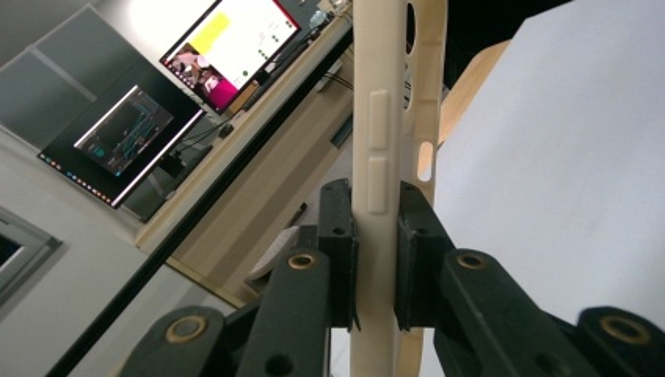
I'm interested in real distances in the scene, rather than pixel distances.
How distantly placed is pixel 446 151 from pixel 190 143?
1772 mm

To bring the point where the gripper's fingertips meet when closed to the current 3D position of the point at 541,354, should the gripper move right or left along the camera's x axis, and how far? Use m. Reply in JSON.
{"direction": "right", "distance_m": 0.020}

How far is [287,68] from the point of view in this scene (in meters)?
1.580

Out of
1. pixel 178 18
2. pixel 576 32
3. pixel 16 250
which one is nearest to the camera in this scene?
pixel 576 32

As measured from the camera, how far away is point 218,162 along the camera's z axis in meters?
1.293

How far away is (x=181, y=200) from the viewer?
49.47 inches

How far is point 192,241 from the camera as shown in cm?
130.3

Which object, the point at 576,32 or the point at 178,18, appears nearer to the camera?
the point at 576,32

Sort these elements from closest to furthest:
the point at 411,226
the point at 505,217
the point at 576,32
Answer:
the point at 411,226 < the point at 505,217 < the point at 576,32

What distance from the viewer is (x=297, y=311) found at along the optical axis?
5.7 centimetres

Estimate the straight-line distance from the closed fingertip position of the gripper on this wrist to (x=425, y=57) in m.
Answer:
0.069

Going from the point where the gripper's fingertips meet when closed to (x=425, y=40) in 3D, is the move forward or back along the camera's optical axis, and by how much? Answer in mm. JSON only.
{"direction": "forward", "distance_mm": 18}

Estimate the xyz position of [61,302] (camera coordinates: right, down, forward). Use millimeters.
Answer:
(-884, 371, 1097)

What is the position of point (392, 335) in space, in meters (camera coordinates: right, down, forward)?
(0.016, 0.039, 0.090)

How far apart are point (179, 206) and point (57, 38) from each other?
1.096 metres

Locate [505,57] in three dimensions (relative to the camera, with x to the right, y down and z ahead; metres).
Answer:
(0.253, -0.192, 0.496)

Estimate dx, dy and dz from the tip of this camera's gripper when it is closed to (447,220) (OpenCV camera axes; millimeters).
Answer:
(112, 27, 248)

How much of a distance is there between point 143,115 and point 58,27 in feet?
1.938

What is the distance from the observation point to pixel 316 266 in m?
0.070

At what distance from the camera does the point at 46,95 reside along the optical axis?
1561 mm

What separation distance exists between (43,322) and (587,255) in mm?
1446

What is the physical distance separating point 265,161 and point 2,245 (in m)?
0.863

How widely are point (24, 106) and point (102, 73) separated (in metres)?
0.353

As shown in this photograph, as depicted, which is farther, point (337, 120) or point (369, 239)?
point (337, 120)

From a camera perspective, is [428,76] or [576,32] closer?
[428,76]

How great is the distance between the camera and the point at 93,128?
1442 mm

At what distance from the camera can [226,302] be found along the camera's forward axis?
4.464ft
